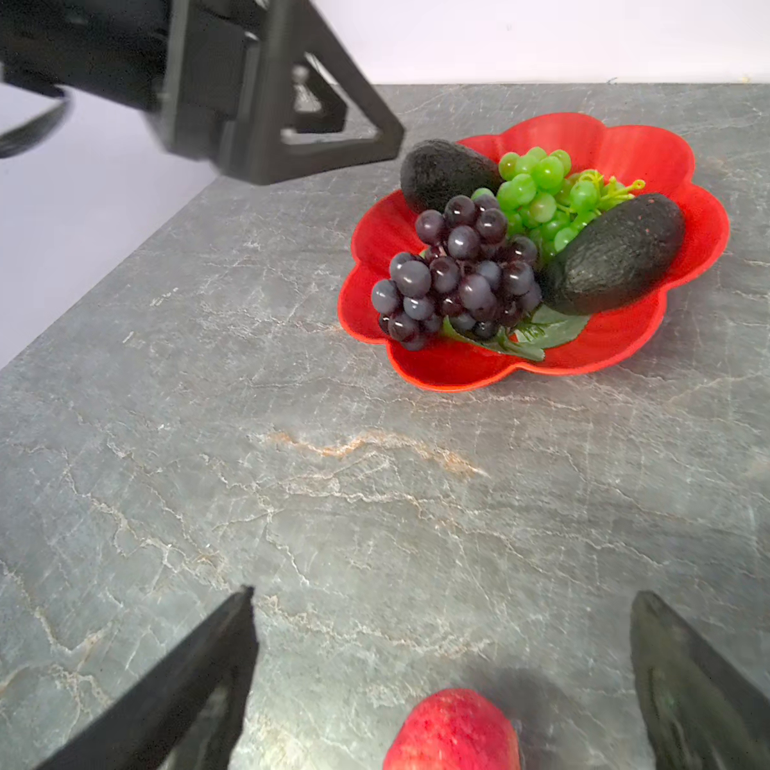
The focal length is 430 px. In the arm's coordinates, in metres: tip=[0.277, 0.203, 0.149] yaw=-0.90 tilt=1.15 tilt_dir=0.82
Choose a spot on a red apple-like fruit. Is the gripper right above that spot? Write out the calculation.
Red apple-like fruit: at (457, 733)
Going straight down, the gripper lands at: (528, 673)
Gap right in the picture ≈ -0.021 m
Gap up in the picture ≈ -0.020 m
Picture right, in the arm's axes = (cos(yaw), sin(yaw)) = (cos(-0.90), sin(-0.90)) = (0.622, -0.783)
Picture up, in the arm's axes = (-sin(yaw), cos(yaw)) = (0.783, 0.622)
Move = gap right × picture right + gap up × picture up = -0.021 × (0.622, -0.783) + (-0.020) × (0.783, 0.622) = (-0.029, 0.004) m
Goal = tip + move = (0.277, 0.203) + (-0.029, 0.004) = (0.248, 0.207) m
Length of the move = √((-0.029)² + 0.004²) = 0.029 m
Lined up (within 0.02 m)? 0.029 ≥ 0.02, so no
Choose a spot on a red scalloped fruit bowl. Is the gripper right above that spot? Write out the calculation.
Red scalloped fruit bowl: at (646, 153)
Going straight down, the gripper lands at: (528, 673)
Gap right in the picture ≈ 0.127 m
Gap up in the picture ≈ 0.279 m
Picture right, in the arm's axes = (cos(yaw), sin(yaw)) = (cos(-0.90), sin(-0.90)) = (0.622, -0.783)
Picture up, in the arm's axes = (-sin(yaw), cos(yaw)) = (0.783, 0.622)
Move = gap right × picture right + gap up × picture up = 0.127 × (0.622, -0.783) + 0.279 × (0.783, 0.622) = (0.297, 0.074) m
Goal = tip + move = (0.277, 0.203) + (0.297, 0.074) = (0.574, 0.277) m
Length of the move = √(0.297² + 0.074²) = 0.306 m
Lined up (within 0.02 m)? 0.306 ≥ 0.02, so no
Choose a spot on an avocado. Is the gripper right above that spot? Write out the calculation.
Avocado: at (611, 265)
Going straight down, the gripper lands at: (528, 673)
Gap right in the picture ≈ 0.080 m
Gap up in the picture ≈ 0.179 m
Picture right, in the arm's axes = (cos(yaw), sin(yaw)) = (cos(-0.90), sin(-0.90)) = (0.622, -0.783)
Picture up, in the arm's axes = (-sin(yaw), cos(yaw)) = (0.783, 0.622)
Move = gap right × picture right + gap up × picture up = 0.080 × (0.622, -0.783) + 0.179 × (0.783, 0.622) = (0.190, 0.049) m
Goal = tip + move = (0.277, 0.203) + (0.190, 0.049) = (0.467, 0.252) m
Length of the move = √(0.190² + 0.049²) = 0.196 m
Lined up (within 0.02 m)? 0.196 ≥ 0.02, so no
